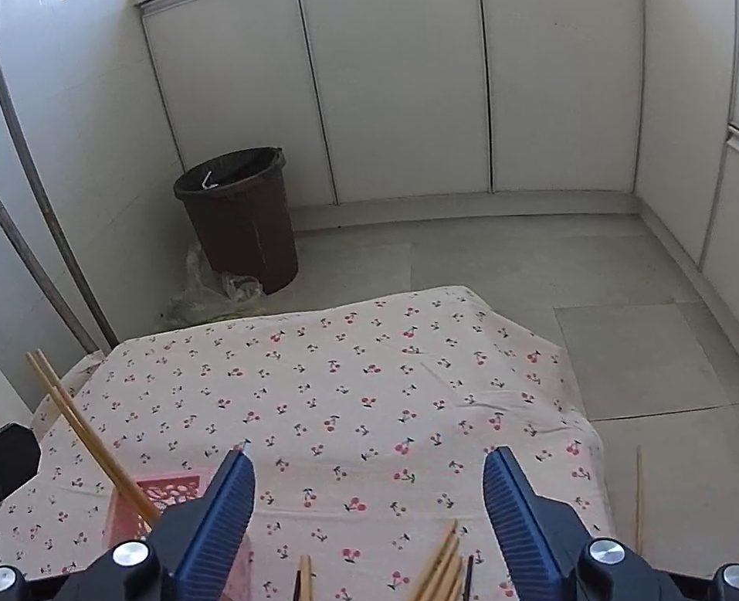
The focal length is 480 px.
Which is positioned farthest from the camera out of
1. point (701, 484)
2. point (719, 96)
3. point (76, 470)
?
point (719, 96)

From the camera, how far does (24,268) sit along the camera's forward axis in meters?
0.63

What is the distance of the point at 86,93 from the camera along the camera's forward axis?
0.79m

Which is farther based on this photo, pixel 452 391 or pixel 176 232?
pixel 176 232

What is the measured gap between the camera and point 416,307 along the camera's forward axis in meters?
0.56

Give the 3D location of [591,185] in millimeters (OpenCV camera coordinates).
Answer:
(589, -316, 1151)

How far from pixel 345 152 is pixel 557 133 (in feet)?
1.76

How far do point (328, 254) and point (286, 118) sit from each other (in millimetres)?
368

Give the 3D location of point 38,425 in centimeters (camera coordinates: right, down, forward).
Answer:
(-43.7, 15.4, 50.1)

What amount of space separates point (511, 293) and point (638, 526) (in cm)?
56.9

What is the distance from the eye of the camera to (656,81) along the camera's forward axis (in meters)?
0.89

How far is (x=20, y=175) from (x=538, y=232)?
3.836 feet

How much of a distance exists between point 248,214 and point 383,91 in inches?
17.07

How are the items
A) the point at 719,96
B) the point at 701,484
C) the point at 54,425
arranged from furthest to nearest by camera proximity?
the point at 719,96 > the point at 701,484 > the point at 54,425

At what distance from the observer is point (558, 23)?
906 mm

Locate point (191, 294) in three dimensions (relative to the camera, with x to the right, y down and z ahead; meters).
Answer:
(-0.418, -0.019, 1.064)

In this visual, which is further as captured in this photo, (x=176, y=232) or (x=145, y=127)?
(x=176, y=232)

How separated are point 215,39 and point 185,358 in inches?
33.33

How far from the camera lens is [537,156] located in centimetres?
112.1

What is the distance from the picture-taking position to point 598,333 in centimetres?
85.7

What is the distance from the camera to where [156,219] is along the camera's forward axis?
41.79 inches

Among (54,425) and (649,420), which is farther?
(649,420)

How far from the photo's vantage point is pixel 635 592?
0.198 ft
